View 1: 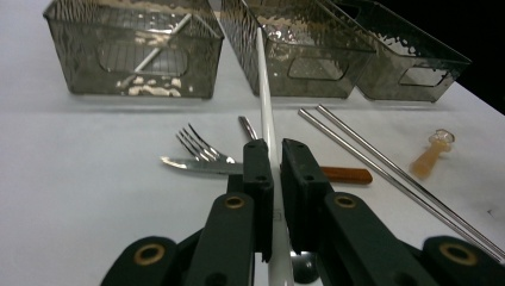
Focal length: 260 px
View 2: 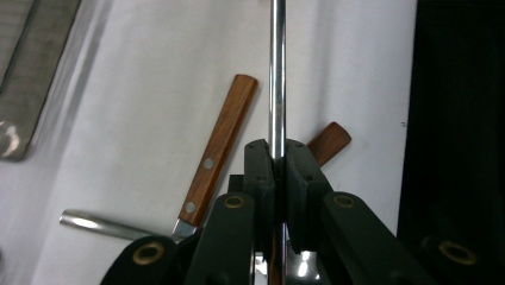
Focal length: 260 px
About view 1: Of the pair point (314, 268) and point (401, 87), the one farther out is point (401, 87).
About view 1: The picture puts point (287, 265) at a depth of 7.5 cm.
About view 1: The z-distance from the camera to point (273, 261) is 7.6 cm.
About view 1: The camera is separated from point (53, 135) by 22.3 cm.
